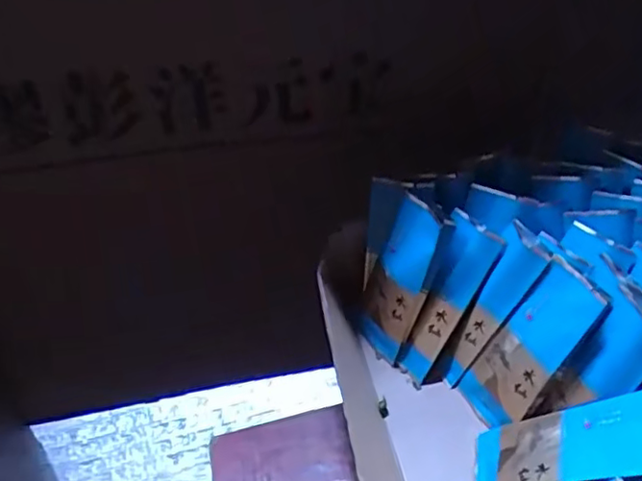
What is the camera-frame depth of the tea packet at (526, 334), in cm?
41.6
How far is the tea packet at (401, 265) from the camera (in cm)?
47.2
